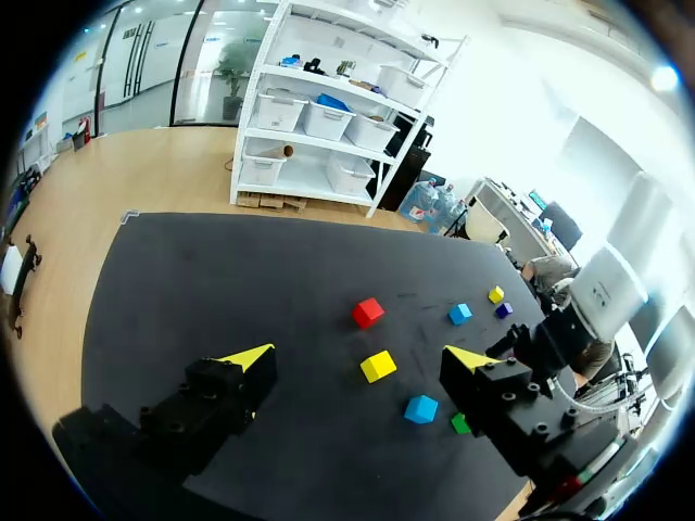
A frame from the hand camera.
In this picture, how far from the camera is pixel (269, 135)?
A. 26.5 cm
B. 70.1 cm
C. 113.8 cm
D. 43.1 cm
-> C.
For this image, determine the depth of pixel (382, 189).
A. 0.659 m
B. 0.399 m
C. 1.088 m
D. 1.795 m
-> D.
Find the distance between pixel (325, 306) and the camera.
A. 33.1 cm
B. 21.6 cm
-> A.
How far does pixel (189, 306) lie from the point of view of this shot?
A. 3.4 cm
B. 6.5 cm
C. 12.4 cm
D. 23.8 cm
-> D.
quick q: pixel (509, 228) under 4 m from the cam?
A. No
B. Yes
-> B.
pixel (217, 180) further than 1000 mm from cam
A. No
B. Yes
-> B.
